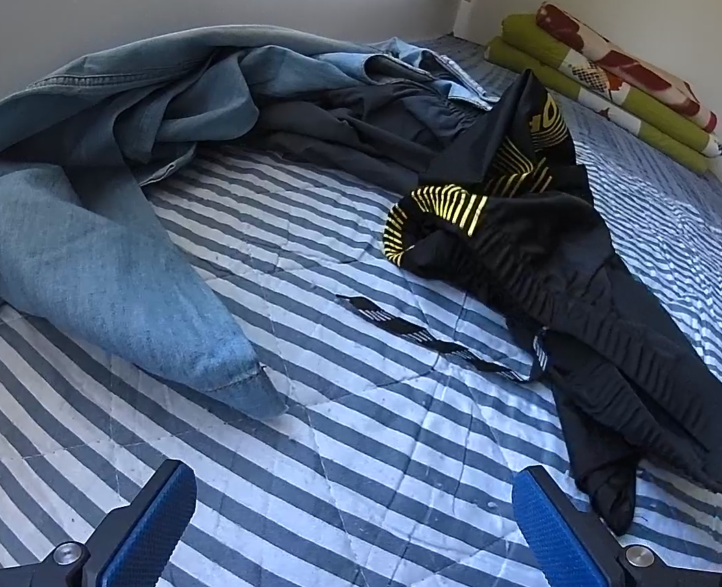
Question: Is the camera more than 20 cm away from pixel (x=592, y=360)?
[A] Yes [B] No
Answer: A

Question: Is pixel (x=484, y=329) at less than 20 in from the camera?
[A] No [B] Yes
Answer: B

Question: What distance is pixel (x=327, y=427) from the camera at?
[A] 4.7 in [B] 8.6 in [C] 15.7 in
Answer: B

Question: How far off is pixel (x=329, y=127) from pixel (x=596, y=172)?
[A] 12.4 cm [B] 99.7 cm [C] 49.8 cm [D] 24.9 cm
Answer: C

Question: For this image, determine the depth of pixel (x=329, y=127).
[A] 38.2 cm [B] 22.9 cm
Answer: A

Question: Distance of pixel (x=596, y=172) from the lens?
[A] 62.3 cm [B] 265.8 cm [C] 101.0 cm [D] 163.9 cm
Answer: A

